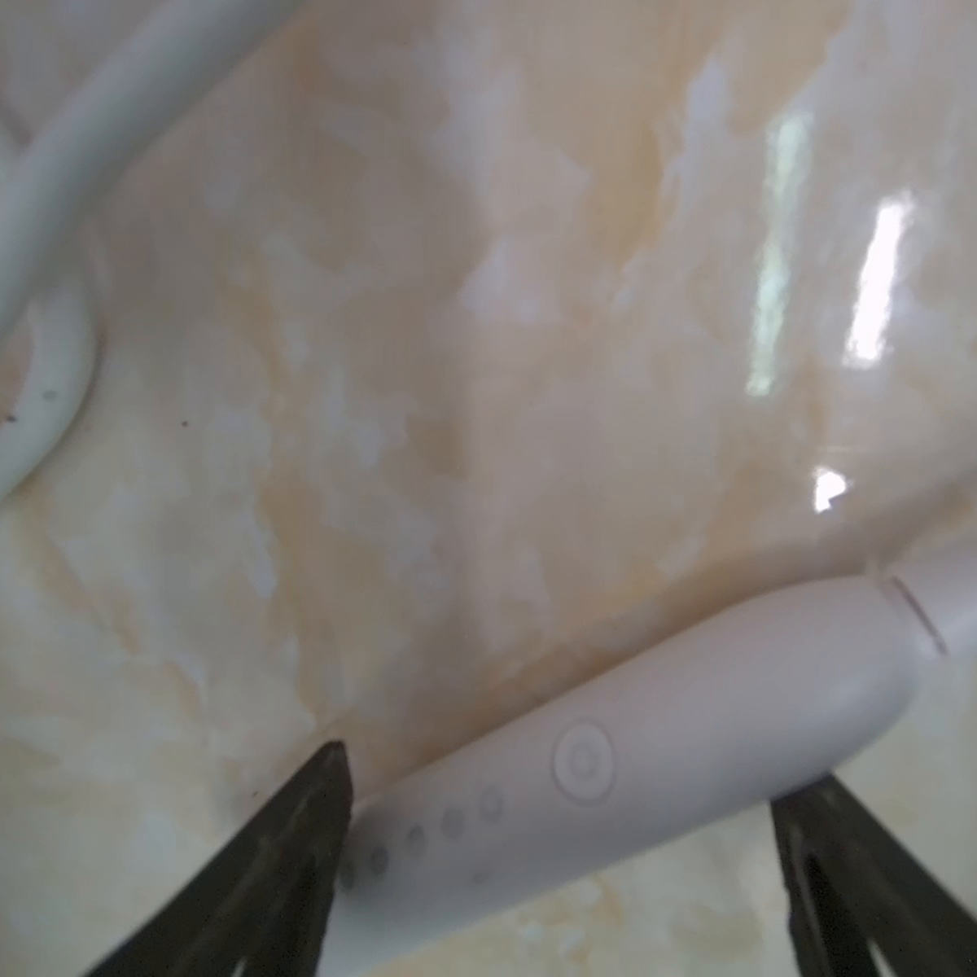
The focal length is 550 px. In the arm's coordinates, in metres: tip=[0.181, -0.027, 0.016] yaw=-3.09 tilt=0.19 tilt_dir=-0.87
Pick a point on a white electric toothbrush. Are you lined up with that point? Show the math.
White electric toothbrush: at (644, 746)
Spot straight below the gripper: (565, 780)
Error right in the picture ~ 0.012 m
Error up in the picture ~ 0.021 m
Picture right, in the arm's axes = (cos(yaw), sin(yaw)) = (cos(-3.09), sin(-3.09)) = (-0.999, -0.052)
Picture up, in the arm's axes = (-sin(yaw), cos(yaw)) = (0.052, -0.999)
Move = error right * picture right + error up * picture up = 0.012 * (-0.999, -0.052) + 0.021 * (0.052, -0.999) = (-0.011, -0.022) m
Target = tip + move = (0.181, -0.027) + (-0.011, -0.022) = (0.170, -0.049) m
Length of the move = sqrt((-0.011)**2 + (-0.022)**2) = 0.025 m
Lined up (within 0.02 m)? 0.025 >= 0.02, so no
